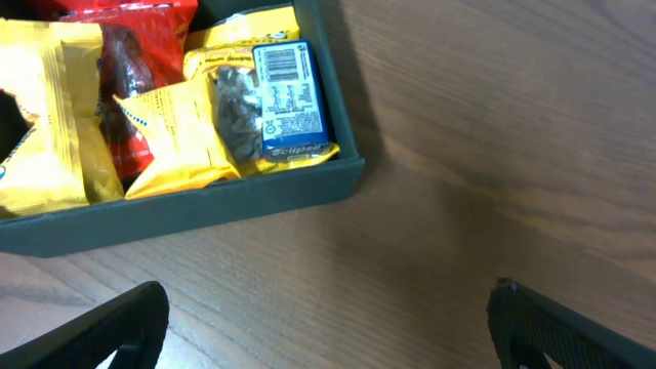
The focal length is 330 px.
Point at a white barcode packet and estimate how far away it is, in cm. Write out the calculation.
Position in the image: (294, 132)
Edge pixels: (263, 104), (320, 97)
Span in the image = sqrt((320 - 263)^2 + (104 - 97)^2) = 57 px
Actual span ≈ 3.4 cm
Distance from the camera = focal length * actual span / span in the image = 330 * 3.4 / 57 = 19.7 cm
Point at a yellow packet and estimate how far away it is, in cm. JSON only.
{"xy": [169, 112], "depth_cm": 17.9}
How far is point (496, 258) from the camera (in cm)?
24.4
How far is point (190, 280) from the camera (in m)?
0.221
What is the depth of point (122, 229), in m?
0.190
